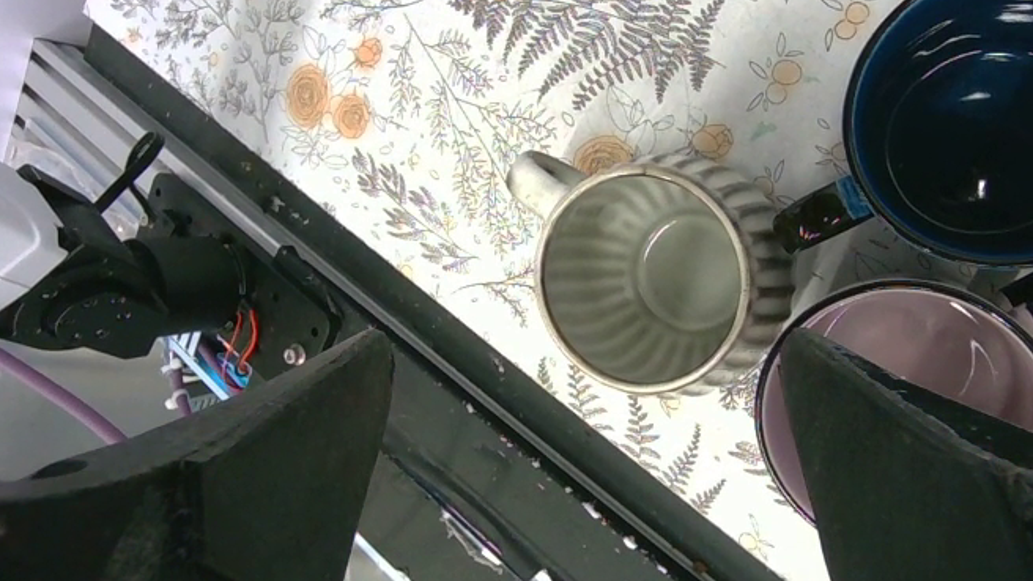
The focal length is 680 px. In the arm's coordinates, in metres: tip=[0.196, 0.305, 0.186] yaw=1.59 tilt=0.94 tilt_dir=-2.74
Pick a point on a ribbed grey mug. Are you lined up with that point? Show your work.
Ribbed grey mug: pixel (663, 265)
Spot straight below the gripper: (768, 292)
Error right in the image ~ -0.049 m
Error up in the image ~ 0.012 m
Image right, in the arm's axes = (cos(yaw), sin(yaw)) = (cos(1.59), sin(1.59)) = (-0.019, 1.000)
Image up, in the arm's axes = (-sin(yaw), cos(yaw)) = (-1.000, -0.019)
Move = error right * image right + error up * image up = -0.049 * (-0.019, 1.000) + 0.012 * (-1.000, -0.019) = (-0.011, -0.049) m
New position = tip + move = (0.196, 0.305) + (-0.011, -0.049) = (0.185, 0.256) m
Distance to move = sqrt((-0.011)**2 + (-0.049)**2) = 0.050 m
Lined up (within 0.02 m)? 0.050 >= 0.02, so no
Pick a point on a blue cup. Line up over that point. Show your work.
Blue cup: pixel (1025, 112)
Spot straight below the gripper: (768, 292)
Error right in the image ~ 0.098 m
Error up in the image ~ 0.072 m
Image right, in the arm's axes = (cos(yaw), sin(yaw)) = (cos(1.59), sin(1.59)) = (-0.019, 1.000)
Image up, in the arm's axes = (-sin(yaw), cos(yaw)) = (-1.000, -0.019)
Move = error right * image right + error up * image up = 0.098 * (-0.019, 1.000) + 0.072 * (-1.000, -0.019) = (-0.074, 0.097) m
New position = tip + move = (0.196, 0.305) + (-0.074, 0.097) = (0.122, 0.402) m
Distance to move = sqrt((-0.074)**2 + 0.097**2) = 0.122 m
Lined up already (within 0.02 m)? 0.122 >= 0.02, so no
